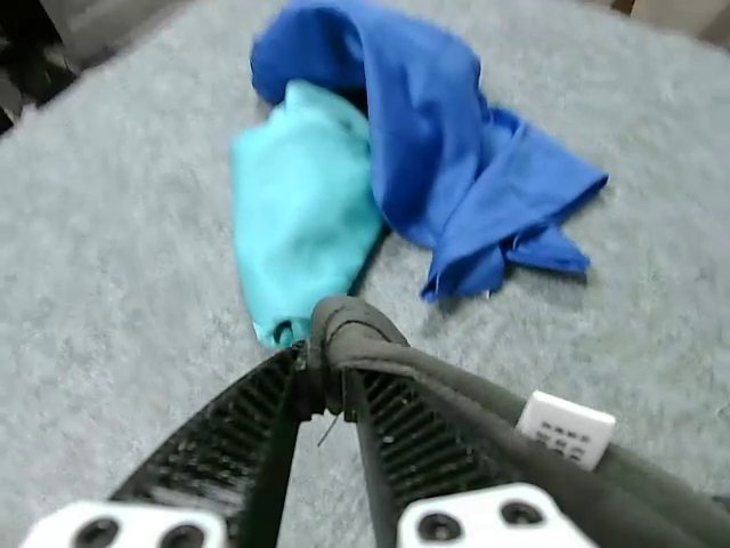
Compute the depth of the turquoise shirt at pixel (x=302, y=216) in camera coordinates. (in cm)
Estimated at 29.4cm.
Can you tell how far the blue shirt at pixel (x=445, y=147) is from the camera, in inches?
Approximately 12.1in.
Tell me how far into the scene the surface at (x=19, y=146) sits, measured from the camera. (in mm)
It's roughly 447mm from the lens.
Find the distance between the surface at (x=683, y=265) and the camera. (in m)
Estimated at 0.297m.
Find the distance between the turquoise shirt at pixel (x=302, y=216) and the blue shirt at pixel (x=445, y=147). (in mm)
roughly 94mm
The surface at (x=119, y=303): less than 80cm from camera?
yes
